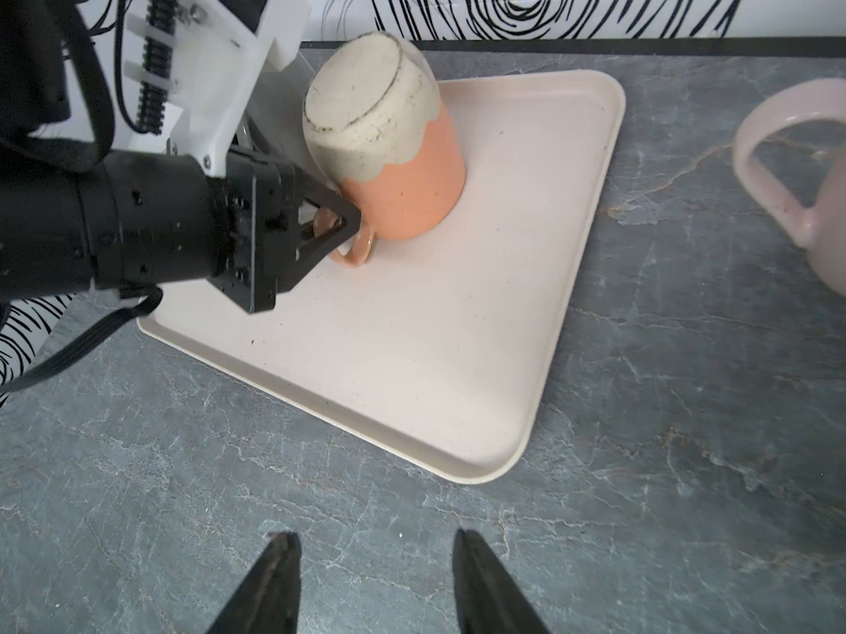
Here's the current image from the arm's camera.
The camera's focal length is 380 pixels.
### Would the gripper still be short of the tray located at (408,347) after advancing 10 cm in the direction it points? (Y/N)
Y

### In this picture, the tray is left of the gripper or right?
right

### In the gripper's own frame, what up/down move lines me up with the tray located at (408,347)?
3.4 cm down

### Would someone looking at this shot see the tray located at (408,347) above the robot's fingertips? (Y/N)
Y

